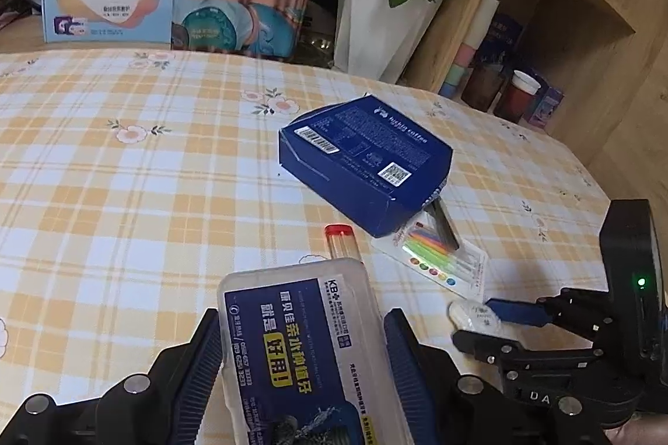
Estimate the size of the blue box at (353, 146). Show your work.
Physical span ≈ 13.4 cm
Opposite edges: (308, 112), (427, 203)
Span in the image = √((427 − 308)² + (203 − 112)²) = 150 px
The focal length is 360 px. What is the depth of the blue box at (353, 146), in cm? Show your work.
Distance from the camera = focal length × physical span ÷ span in the image = 360 × 13.4 ÷ 150 = 32.2 cm
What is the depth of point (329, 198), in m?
0.30
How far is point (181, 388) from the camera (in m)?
0.08
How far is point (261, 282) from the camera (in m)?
0.12
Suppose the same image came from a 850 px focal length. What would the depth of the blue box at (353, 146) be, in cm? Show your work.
Distance from the camera = focal length × physical span ÷ span in the image = 850 × 13.4 ÷ 150 = 75.9 cm
